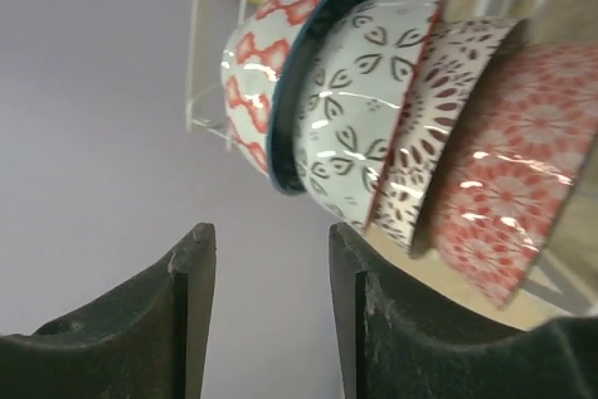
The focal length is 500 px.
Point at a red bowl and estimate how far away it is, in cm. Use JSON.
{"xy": [531, 168], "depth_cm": 16.0}
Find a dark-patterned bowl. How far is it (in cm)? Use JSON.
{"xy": [446, 131], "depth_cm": 17.3}
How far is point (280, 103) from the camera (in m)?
0.208
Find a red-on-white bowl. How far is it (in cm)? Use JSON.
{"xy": [270, 74], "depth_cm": 20.8}
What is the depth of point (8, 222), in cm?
52.9
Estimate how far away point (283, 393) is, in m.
0.632
